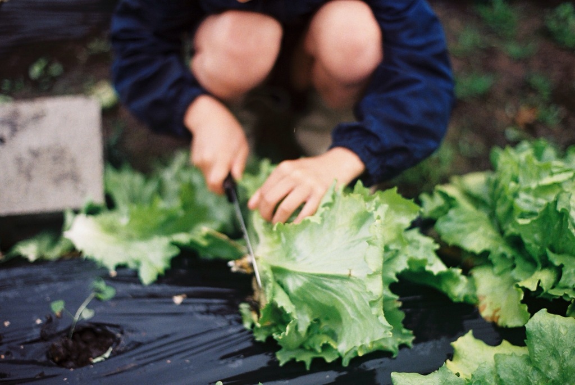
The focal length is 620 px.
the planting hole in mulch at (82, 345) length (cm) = 9
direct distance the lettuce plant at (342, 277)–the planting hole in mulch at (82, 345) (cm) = 34
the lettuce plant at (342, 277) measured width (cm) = 23
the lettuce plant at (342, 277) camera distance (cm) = 70
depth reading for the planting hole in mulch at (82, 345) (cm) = 77
